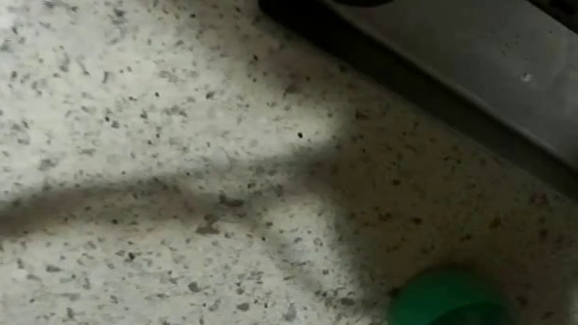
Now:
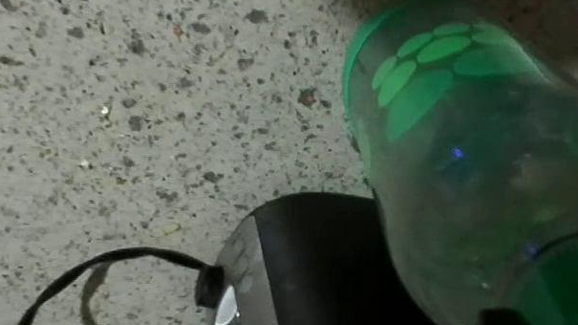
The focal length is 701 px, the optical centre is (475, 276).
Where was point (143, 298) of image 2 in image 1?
out of view
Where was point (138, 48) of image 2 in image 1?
[290, 317]
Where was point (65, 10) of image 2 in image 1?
[240, 290]
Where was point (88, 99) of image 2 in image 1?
out of view
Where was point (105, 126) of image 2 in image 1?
out of view
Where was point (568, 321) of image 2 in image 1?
moved
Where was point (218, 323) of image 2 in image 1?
out of view
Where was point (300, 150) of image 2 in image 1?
out of view
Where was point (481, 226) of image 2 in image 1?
moved
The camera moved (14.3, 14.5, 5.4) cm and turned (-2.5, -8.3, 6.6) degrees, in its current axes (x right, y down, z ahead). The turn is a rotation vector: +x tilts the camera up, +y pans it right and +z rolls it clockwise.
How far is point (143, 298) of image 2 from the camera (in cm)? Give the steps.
In image 1: out of view, so can't triangulate
Depth by eye ≈ 48.9 cm
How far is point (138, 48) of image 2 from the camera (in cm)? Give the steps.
In image 1: (290, 317)
Lens distortion: small
Corrected for the turn = (290, 317) rotated by (2.5, 8.3, -6.6) degrees = (399, 300)
Shift in x = 399 − 138 = 261 px
Pixels from centre = 399 − 475 = -76 px
Depth = (focal length × move right − pixels from centre × move ahead) / shift = (701 × 14.3 − (-76) × 5.4) / 261 = (10024.3 − (-410.4)) / 261 = 10434.7 / 261 = 40.0 cm
